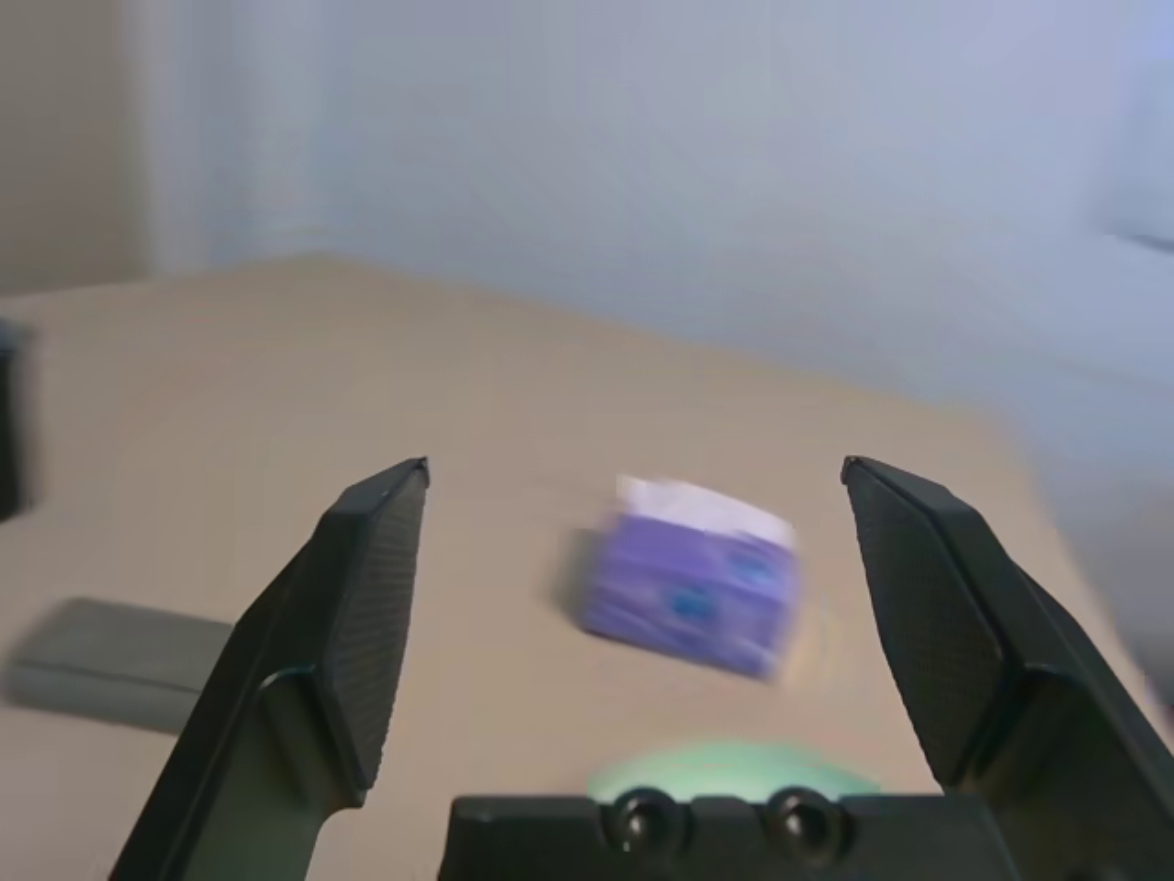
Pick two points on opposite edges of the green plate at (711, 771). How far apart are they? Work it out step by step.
Actual size ≈ 13.6 cm
Edges: (606, 771), (850, 771)
Size in the image = 850 - 606 = 244 px
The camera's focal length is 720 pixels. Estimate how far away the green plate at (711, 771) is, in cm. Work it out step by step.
Depth = focal length * actual size / size in the image = 720 * 13.6 / 244 = 40.1 cm
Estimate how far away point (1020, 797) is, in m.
0.081
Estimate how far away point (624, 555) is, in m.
0.453
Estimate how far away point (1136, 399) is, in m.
1.064
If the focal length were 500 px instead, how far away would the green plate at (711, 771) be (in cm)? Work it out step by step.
Depth = focal length * actual size / size in the image = 500 * 13.6 / 244 = 27.9 cm
